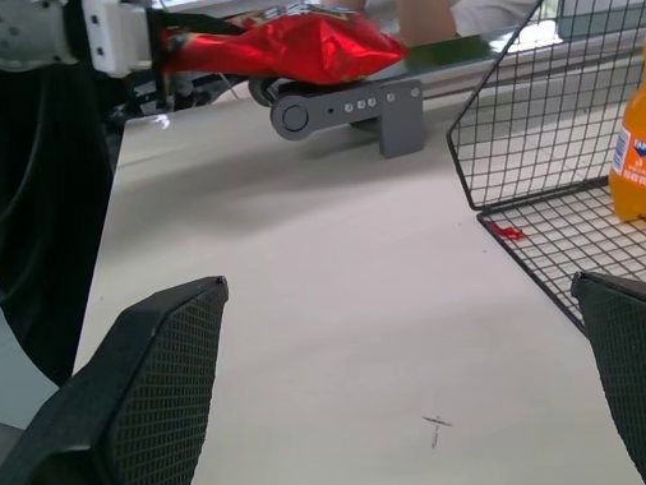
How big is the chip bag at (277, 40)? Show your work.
Actual size ~ 19.0 cm
Endpoints: (177, 32), (405, 52)
Size in the image = sqrt((405 - 177)**2 + (52 - 32)**2) = 229 px
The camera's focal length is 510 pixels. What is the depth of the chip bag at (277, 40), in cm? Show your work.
Depth = focal length * actual size / size in the image = 510 * 19.0 / 229 = 42.3 cm
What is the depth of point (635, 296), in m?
0.081
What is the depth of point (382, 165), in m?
0.474
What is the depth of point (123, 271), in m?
0.376
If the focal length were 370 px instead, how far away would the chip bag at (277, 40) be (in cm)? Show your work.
Depth = focal length * actual size / size in the image = 370 * 19.0 / 229 = 30.7 cm
